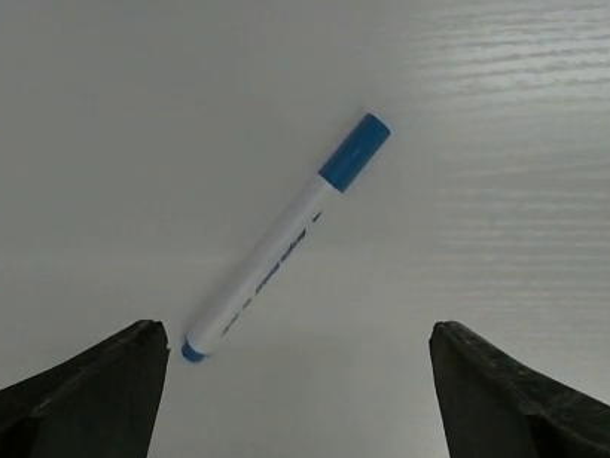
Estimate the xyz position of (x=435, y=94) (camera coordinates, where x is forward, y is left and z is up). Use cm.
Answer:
(22.7, -5.0, 5.2)

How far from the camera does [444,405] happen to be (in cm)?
13.9

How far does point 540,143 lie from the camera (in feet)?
0.73

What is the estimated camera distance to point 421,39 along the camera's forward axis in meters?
0.23

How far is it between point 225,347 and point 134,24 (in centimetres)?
13.5

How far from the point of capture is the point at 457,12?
0.23 m

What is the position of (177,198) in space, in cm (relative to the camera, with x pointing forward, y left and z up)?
(24.0, 5.2, 1.2)

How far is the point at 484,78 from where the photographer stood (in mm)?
225

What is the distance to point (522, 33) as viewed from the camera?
0.730 ft

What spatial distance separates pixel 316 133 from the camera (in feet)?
0.76

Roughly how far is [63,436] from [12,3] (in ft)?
0.69

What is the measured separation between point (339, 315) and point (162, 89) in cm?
11.6

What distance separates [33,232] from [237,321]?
0.09 m

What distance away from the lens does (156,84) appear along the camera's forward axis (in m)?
0.24

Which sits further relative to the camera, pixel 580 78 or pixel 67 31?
pixel 67 31

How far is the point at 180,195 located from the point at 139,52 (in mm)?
59

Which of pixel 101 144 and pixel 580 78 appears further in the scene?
pixel 101 144

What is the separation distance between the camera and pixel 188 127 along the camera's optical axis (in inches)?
9.38

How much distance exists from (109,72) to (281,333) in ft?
0.42

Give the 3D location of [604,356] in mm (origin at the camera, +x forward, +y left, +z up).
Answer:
(226, -120, -51)
